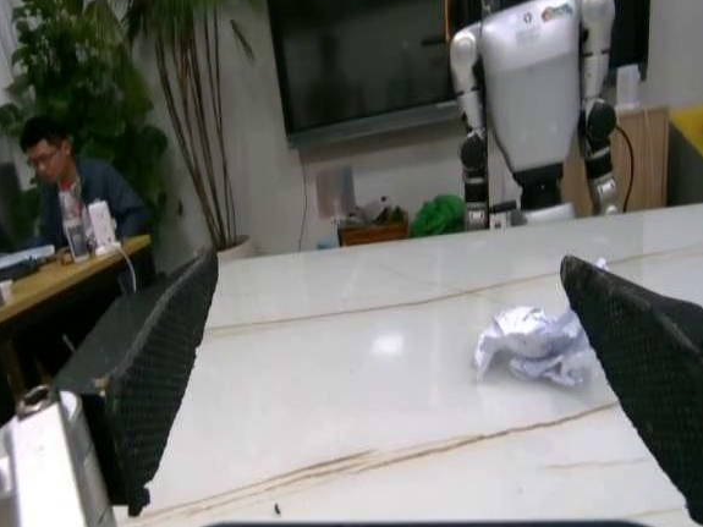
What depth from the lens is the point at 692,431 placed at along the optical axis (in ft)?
0.25

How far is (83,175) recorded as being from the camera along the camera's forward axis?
206.2cm

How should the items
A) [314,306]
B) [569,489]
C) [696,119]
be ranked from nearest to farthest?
1. [569,489]
2. [314,306]
3. [696,119]

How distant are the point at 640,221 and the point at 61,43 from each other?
9.739 feet

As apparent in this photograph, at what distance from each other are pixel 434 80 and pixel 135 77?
5.920ft

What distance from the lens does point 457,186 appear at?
243.4 cm

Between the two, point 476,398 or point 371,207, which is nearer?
point 476,398

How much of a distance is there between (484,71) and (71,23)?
97.38 inches

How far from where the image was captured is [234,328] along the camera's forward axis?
72.2 centimetres

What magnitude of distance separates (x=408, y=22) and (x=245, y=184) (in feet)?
4.41

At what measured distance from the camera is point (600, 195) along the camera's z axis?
98.5 centimetres

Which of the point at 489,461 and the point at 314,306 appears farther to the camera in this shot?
the point at 314,306

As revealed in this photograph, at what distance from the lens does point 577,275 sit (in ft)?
0.37

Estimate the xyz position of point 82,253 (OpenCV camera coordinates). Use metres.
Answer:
(-1.105, -0.030, 1.602)

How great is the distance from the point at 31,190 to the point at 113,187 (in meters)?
0.75

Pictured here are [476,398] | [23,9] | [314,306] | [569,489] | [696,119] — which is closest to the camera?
[569,489]

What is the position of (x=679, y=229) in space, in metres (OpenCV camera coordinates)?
(0.590, -0.046, 0.720)

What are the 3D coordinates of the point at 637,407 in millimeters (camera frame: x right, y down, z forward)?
(65, 25, 91)

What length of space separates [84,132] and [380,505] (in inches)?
106.79

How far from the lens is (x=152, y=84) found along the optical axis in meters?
2.62

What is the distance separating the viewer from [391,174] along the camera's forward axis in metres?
2.51

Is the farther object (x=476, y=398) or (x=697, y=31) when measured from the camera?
(x=697, y=31)

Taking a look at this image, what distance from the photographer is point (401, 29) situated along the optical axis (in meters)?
2.22
